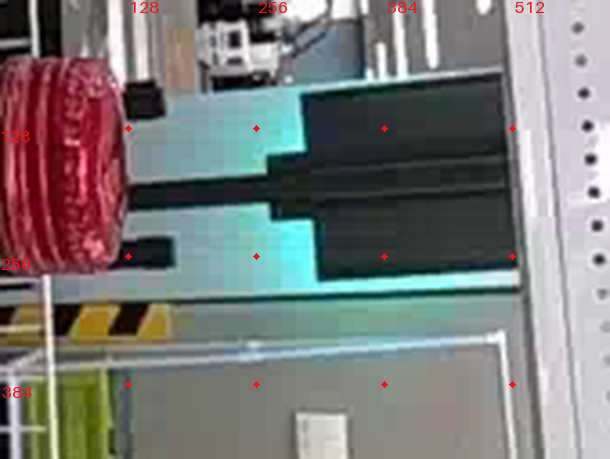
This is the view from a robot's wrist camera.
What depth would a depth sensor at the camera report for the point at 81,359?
about 2.02 m
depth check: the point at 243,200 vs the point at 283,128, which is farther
the point at 283,128
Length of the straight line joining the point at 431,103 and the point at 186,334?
about 0.98 m
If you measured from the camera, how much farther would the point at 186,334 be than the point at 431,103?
about 0.66 m
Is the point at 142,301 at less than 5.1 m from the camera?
yes
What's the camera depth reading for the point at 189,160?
about 2.09 m
